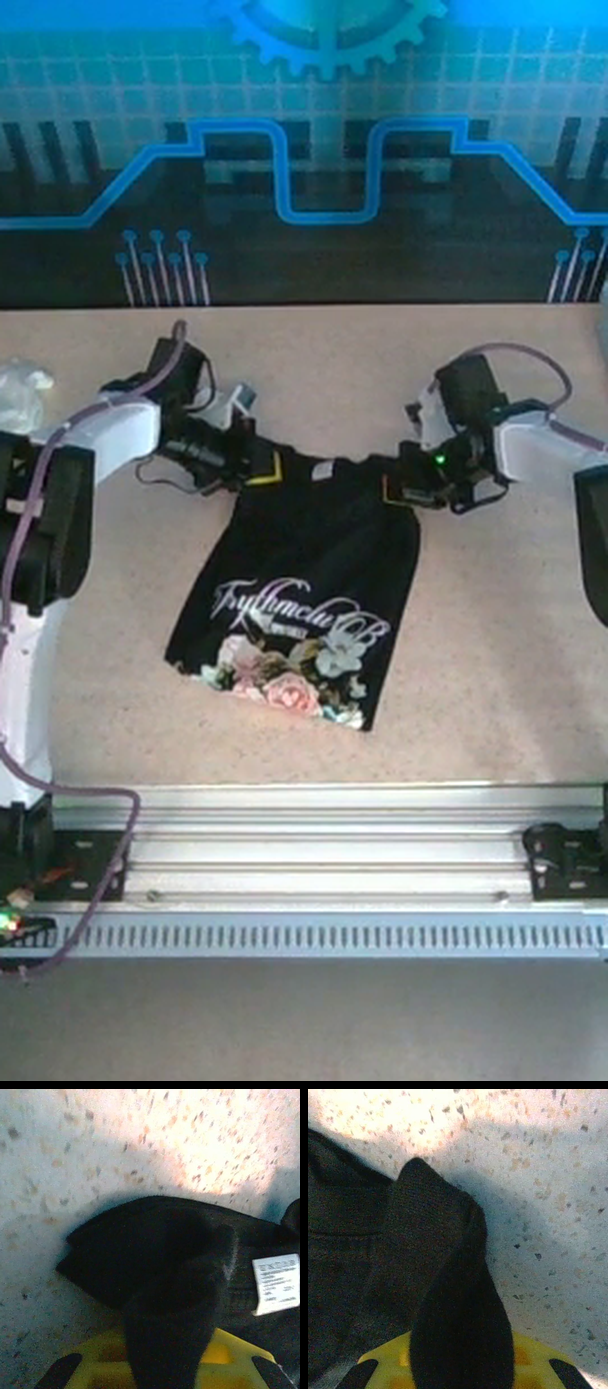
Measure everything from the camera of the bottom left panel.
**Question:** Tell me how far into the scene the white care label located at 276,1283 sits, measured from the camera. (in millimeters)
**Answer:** 113

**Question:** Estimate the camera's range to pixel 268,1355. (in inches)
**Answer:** 2.4

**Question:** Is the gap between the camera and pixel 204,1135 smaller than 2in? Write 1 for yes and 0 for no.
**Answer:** 0

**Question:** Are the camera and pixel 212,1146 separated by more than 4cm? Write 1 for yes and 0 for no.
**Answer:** 1

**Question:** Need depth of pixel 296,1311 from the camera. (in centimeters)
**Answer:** 12.5

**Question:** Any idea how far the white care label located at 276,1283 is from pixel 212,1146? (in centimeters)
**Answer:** 7.1

